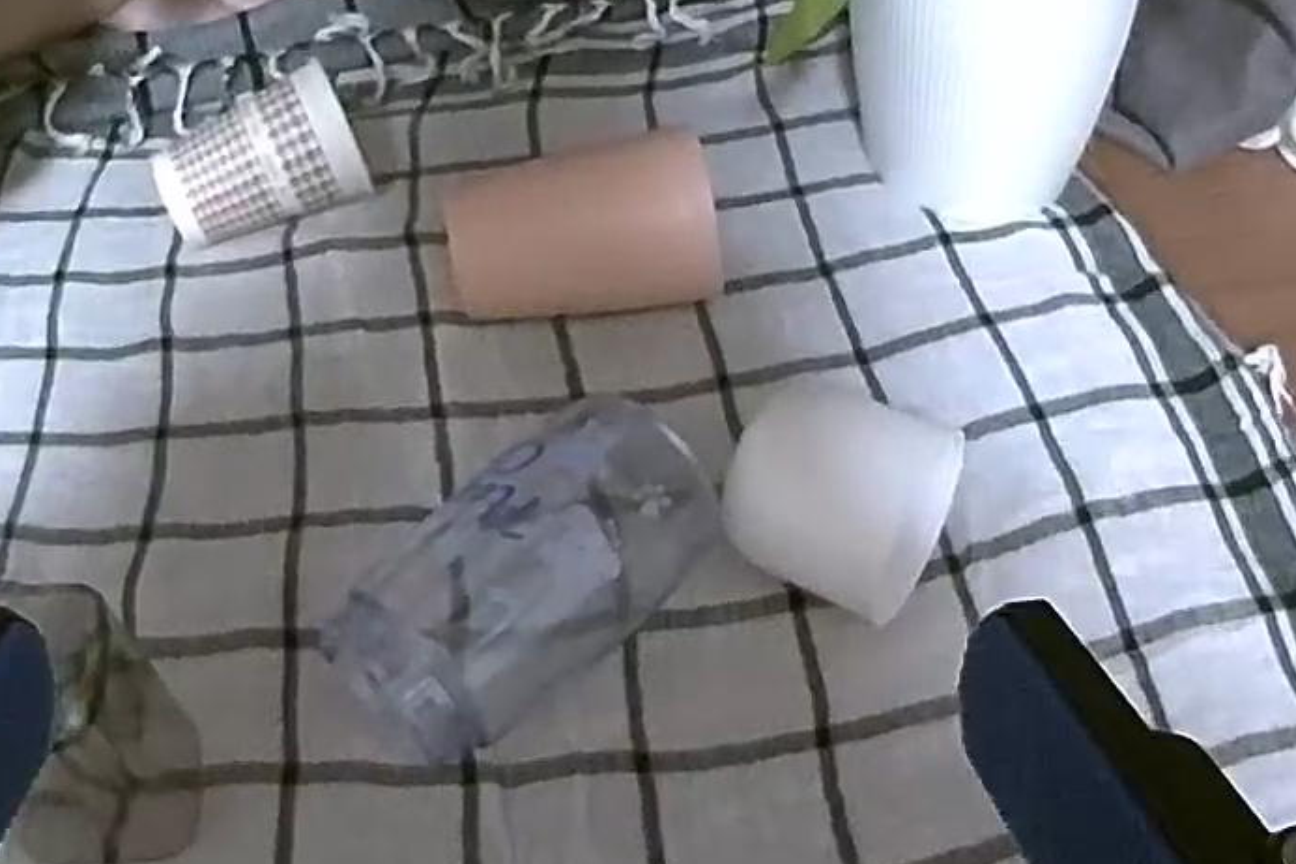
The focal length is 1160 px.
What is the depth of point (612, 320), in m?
0.484
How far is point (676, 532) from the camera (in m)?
0.344
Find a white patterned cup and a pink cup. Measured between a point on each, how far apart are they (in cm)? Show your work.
White patterned cup: at (266, 150), depth ≈ 51.8 cm
Pink cup: at (584, 221), depth ≈ 45.1 cm
Gap across the image ≈ 14.5 cm
Depth gap = 51.8 - 45.1 = 6.7 cm
Straight-line distance = √(gap across the image² + depth gap²) = √(14.5² + 6.7²) = 16.0 cm
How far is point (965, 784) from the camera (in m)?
0.314
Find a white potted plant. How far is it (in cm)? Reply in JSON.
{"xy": [995, 53], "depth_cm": 43.5}
